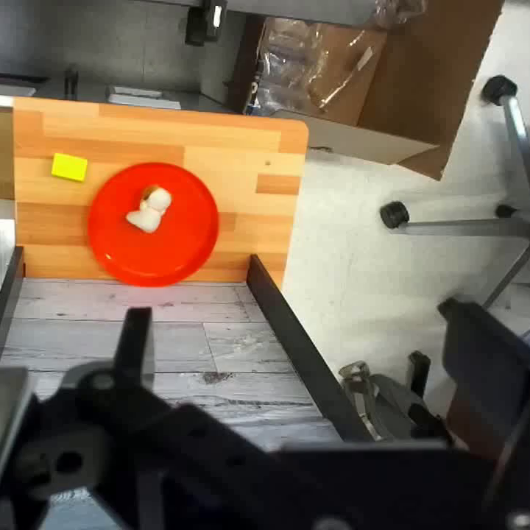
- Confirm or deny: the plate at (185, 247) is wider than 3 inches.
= Yes
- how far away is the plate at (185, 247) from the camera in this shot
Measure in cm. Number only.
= 78.2
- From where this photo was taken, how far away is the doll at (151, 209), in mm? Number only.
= 724
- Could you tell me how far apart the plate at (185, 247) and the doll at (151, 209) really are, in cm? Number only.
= 8.8
